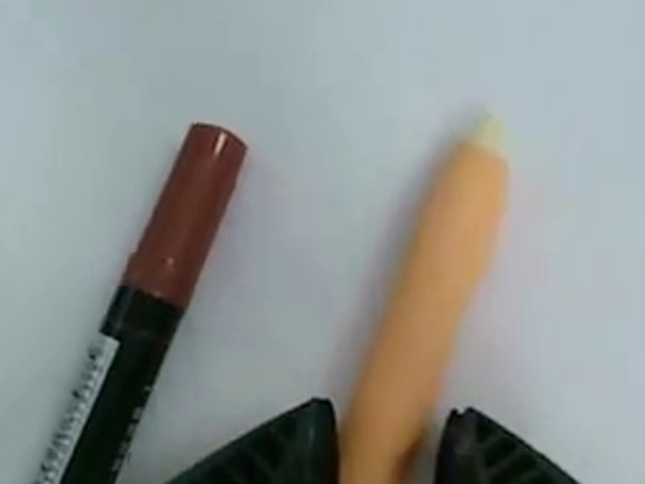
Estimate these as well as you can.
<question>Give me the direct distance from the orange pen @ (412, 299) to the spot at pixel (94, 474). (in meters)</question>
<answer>Close to 0.053m.</answer>
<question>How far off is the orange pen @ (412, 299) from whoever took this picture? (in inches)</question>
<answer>Its depth is about 5.5in.</answer>
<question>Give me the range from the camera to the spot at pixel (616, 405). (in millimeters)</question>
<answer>About 135mm.</answer>
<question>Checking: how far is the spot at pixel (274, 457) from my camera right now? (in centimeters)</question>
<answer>The spot at pixel (274, 457) sits about 12.0cm away.</answer>
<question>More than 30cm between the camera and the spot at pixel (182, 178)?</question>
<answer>Nope</answer>
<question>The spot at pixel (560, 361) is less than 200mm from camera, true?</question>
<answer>Yep</answer>
